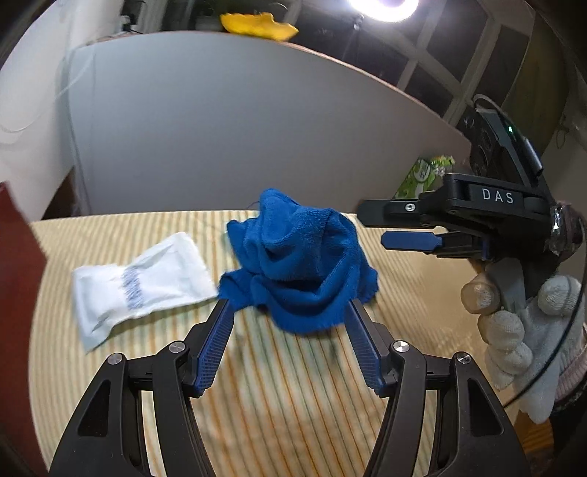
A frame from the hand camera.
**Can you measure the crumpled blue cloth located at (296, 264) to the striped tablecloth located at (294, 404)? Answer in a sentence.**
The crumpled blue cloth located at (296, 264) and the striped tablecloth located at (294, 404) are 106 millimeters apart.

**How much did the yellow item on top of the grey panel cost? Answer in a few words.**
Can't tell from the photo

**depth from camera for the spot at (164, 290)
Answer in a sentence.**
The picture puts the spot at (164, 290) at a depth of 155 millimeters.

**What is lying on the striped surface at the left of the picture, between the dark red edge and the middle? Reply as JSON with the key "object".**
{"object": "white packet"}

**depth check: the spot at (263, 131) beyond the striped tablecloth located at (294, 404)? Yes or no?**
yes

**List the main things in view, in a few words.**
blue cloth, white packet, striped table surface, grey panel, yellow object, green packet, gloved hand, black gripper and device

